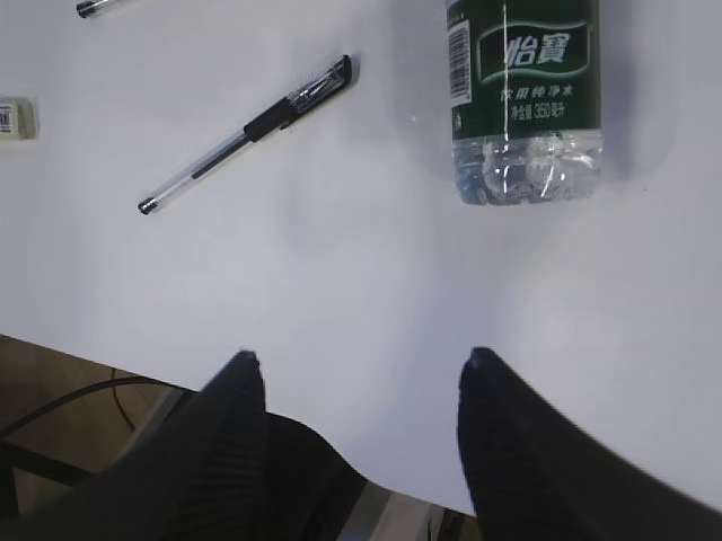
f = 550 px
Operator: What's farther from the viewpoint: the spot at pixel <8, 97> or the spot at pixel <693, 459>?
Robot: The spot at pixel <8, 97>.
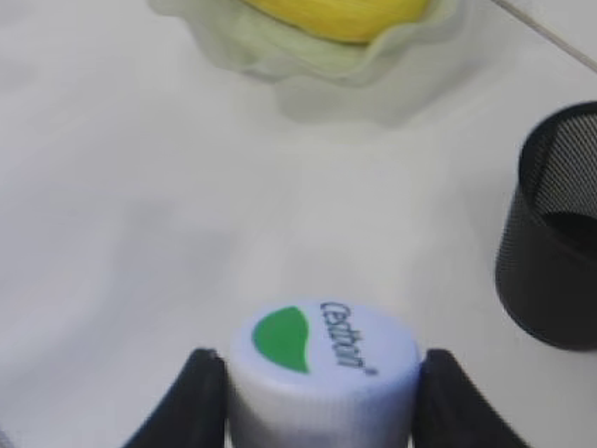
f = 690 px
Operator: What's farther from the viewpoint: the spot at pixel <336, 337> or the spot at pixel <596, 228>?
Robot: The spot at pixel <596, 228>.
